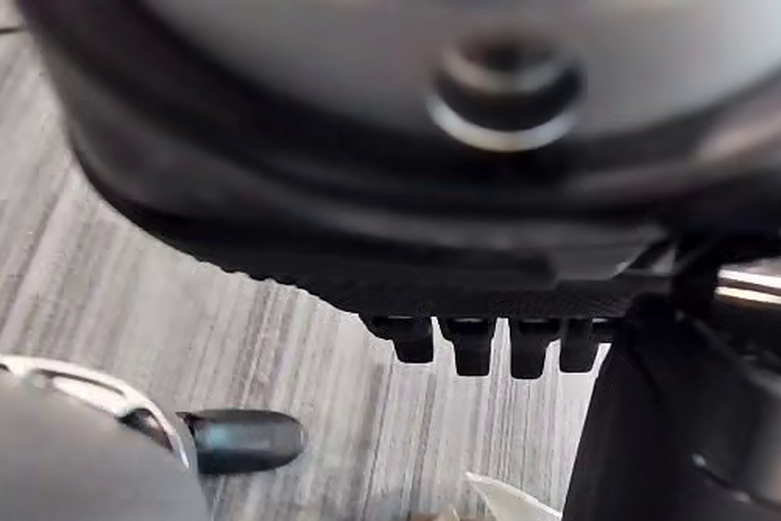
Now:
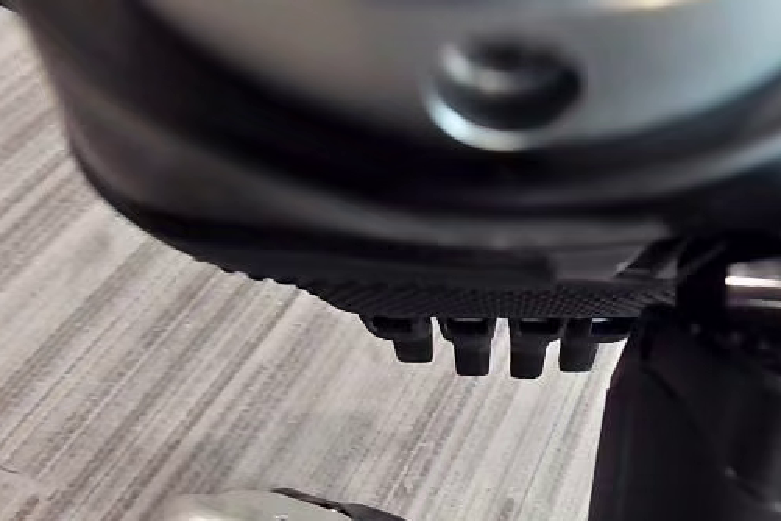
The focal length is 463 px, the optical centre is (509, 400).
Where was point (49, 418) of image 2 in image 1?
out of view
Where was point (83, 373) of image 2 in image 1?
out of view
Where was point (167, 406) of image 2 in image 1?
out of view
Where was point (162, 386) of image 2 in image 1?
out of view
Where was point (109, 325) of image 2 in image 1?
out of view
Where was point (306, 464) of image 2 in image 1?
[149, 395]
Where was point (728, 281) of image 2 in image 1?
moved
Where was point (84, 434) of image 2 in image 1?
out of view
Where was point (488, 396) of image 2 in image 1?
hidden
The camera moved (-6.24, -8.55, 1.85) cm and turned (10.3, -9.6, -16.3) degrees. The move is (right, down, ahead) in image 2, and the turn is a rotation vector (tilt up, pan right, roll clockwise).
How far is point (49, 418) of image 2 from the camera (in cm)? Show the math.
Same point in image 1: out of view, so can't triangulate
Estimated depth ≈ 50.1 cm
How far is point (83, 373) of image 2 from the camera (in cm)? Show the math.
Same point in image 1: out of view, so can't triangulate
Estimated depth ≈ 52.2 cm
